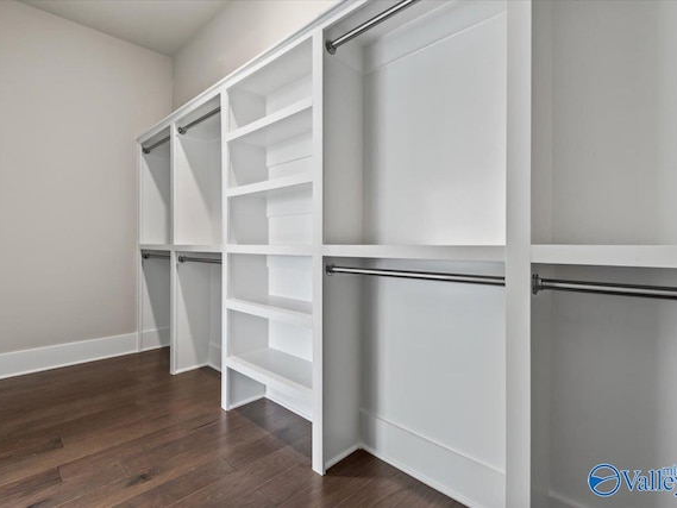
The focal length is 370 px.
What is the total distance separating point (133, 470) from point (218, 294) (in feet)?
4.83

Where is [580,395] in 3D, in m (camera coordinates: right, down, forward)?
(0.75, 0.44, 1.18)

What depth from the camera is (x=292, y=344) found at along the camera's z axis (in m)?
2.20

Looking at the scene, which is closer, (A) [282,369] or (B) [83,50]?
(A) [282,369]

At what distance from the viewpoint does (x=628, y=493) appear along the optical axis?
3.63ft

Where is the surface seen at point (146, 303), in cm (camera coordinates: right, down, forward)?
(-170, 44, 327)

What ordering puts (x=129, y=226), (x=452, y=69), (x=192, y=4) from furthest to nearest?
(x=129, y=226) > (x=192, y=4) > (x=452, y=69)

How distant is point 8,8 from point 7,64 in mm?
396

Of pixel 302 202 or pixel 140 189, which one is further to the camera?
pixel 140 189

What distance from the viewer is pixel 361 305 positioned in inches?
70.6

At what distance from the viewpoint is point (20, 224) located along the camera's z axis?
2.72 m

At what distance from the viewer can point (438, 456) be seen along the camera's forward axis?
1.50m

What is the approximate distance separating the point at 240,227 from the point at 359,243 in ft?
2.71

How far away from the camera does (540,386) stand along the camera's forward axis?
1124mm

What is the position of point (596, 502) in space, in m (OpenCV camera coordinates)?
(0.79, 0.76, 1.16)

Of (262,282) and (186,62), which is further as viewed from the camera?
(186,62)

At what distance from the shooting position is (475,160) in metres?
1.40

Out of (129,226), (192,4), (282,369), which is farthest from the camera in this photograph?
(129,226)

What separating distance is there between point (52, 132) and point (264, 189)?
2155 mm

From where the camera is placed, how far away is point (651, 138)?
1044 mm

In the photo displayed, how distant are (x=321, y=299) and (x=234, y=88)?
4.49 ft

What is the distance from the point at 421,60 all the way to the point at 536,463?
149cm

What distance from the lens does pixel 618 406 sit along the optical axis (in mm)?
1118
